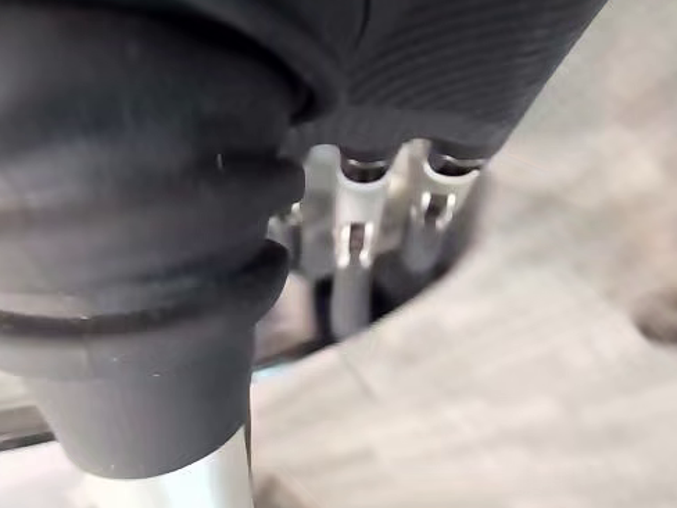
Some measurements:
### Estimate how far from the lens the point at (65, 383) is. (in inches)
about 3.2 in

### Tell me the distance from the camera to the point at (398, 74). (in inches)
about 3.5 in

### Can you tell if the point at (172, 164) is more than 6 in away from the camera? Return a boolean.
false

